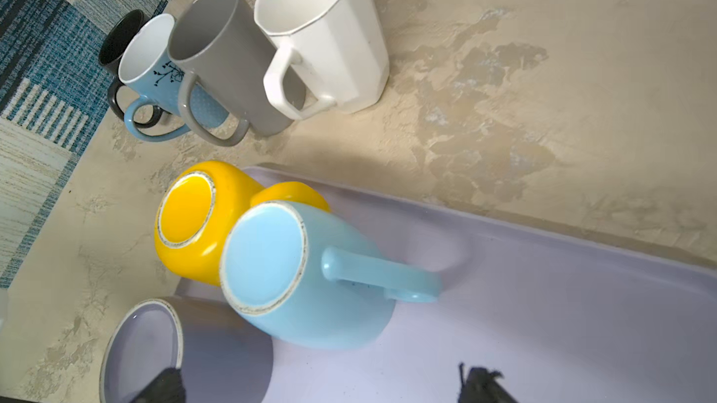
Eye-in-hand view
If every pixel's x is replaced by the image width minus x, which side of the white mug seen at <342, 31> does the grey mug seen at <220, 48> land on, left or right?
Right
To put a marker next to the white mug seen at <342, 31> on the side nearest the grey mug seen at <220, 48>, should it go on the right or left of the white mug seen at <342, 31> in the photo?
Left
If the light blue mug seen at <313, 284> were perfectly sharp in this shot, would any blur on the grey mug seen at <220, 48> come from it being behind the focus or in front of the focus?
Behind the focus
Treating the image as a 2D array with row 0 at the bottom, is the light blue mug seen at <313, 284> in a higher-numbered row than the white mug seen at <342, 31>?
No
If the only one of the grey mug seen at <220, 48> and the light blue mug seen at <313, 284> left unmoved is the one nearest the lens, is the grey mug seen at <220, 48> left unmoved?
No
